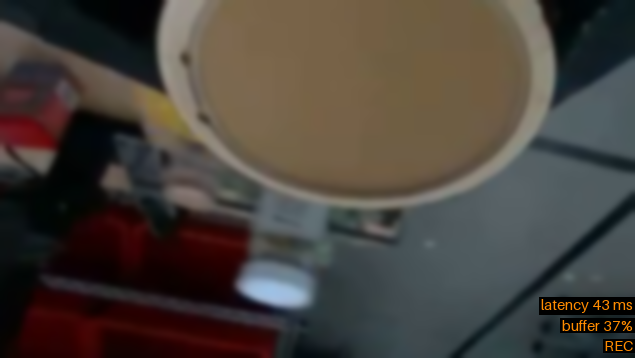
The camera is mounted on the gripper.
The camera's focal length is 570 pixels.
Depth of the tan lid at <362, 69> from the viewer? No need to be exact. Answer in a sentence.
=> The depth is 0.1 metres.
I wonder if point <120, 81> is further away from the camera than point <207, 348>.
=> No.
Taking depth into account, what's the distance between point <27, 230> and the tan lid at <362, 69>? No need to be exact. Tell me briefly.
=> Roughly 0.6 metres in a straight line.
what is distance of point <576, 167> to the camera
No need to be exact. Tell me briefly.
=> Somewhere near 1.8 metres.
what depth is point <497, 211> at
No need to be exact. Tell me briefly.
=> Estimated at 2.2 metres.
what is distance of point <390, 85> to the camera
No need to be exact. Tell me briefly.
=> Approximately 0.1 metres.
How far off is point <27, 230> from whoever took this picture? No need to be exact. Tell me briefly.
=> Depth: 0.6 metres.
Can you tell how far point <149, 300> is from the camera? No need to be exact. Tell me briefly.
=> Roughly 1.9 metres from the viewpoint.
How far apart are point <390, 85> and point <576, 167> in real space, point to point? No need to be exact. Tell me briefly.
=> About 1.9 metres apart.
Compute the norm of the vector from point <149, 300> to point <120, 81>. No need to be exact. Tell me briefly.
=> About 1.4 metres.
